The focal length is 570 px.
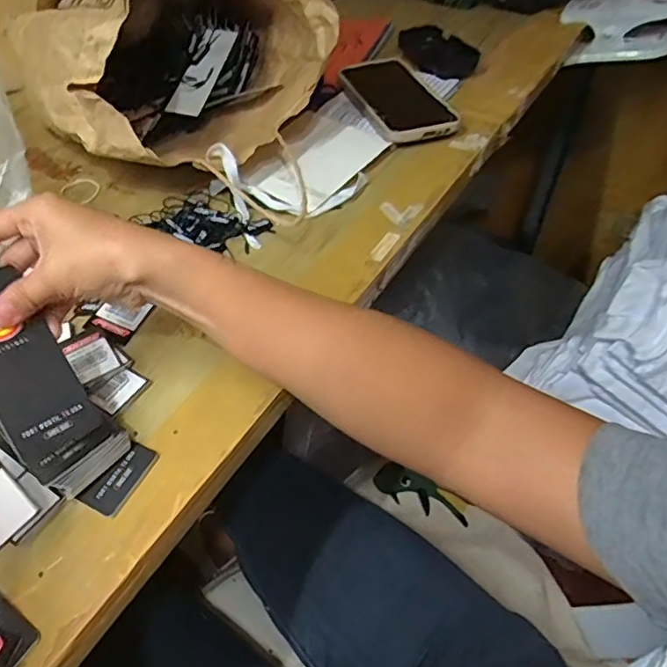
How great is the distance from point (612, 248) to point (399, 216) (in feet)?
3.031

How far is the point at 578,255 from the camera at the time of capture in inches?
51.99

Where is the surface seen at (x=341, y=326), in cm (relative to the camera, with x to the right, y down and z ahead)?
(0.3, -0.3, 31.9)

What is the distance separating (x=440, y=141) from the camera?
593mm

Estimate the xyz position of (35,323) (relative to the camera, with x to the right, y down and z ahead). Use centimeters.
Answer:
(-17.6, -0.6, 31.5)

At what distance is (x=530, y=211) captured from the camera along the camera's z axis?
127.9 centimetres

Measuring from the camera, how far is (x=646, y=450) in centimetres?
27.3

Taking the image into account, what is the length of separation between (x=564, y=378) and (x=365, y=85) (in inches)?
16.29

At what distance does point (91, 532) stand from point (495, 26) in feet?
2.768

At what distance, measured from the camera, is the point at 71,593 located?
0.290 m

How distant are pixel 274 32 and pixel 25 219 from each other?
0.418 metres

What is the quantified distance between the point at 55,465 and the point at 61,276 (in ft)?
0.372

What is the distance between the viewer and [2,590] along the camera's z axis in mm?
286

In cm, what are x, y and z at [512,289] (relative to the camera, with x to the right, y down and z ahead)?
(33.1, -8.0, 115.8)

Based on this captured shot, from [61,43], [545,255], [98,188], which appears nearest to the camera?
[61,43]

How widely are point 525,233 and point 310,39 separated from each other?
88.3 centimetres

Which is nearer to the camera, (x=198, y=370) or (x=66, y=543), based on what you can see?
(x=66, y=543)

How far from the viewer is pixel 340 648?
1.552ft

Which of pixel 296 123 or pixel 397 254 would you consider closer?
pixel 397 254

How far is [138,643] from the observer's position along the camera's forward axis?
43.3 cm

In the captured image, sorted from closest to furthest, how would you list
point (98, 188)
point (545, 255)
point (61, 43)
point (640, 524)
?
1. point (640, 524)
2. point (61, 43)
3. point (98, 188)
4. point (545, 255)

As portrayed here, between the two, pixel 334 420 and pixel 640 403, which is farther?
pixel 640 403

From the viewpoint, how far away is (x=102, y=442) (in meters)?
0.329
